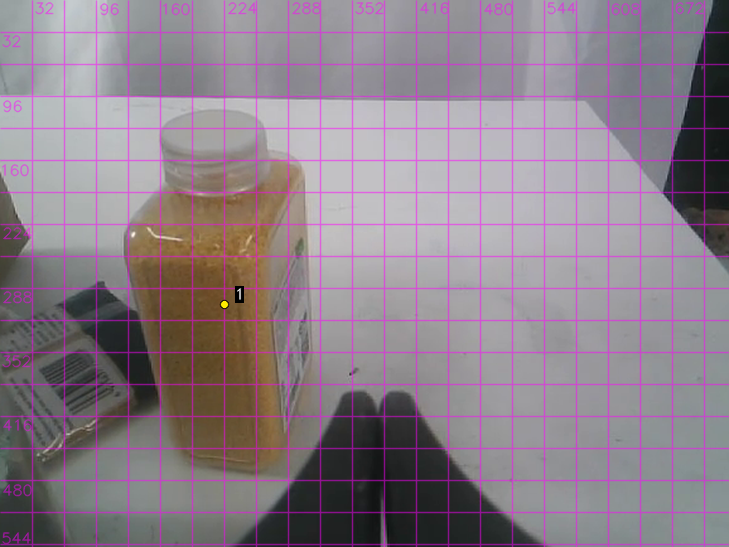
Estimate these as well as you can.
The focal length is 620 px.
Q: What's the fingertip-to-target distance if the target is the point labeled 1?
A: 136 mm
